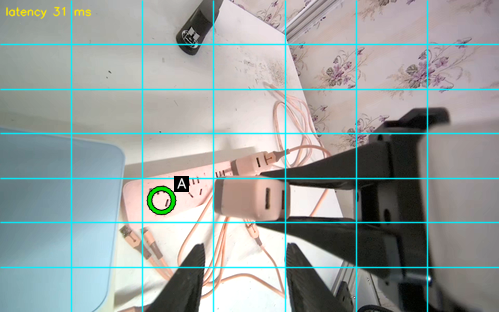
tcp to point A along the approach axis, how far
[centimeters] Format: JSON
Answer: {"estimate_cm": 8.3}
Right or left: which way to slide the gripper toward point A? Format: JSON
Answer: {"estimate": "left"}
